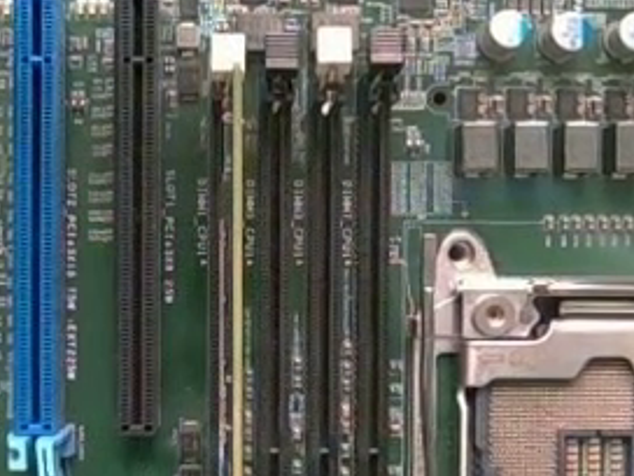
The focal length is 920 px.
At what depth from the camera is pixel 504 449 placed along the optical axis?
19.6 centimetres

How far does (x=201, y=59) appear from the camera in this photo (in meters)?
0.193

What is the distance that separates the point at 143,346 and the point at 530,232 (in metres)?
0.084

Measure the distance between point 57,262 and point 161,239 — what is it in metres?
0.022

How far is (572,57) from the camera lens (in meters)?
0.201

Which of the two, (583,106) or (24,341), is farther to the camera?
(583,106)

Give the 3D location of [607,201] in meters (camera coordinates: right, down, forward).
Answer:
(0.060, -0.007, 0.202)

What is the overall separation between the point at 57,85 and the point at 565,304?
114 millimetres

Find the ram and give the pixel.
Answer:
(238, 353)

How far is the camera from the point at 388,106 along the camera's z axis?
19.1 cm

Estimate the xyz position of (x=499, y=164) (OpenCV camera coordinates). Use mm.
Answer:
(37, -15, 199)

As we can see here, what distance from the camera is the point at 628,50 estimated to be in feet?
0.647

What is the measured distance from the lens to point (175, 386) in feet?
0.625

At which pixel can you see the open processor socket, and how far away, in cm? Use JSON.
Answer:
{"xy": [600, 470], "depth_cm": 19.9}

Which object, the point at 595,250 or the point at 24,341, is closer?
the point at 24,341

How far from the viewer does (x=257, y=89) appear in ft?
0.620

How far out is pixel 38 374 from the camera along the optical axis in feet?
0.592

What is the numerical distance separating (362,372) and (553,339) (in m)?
0.039
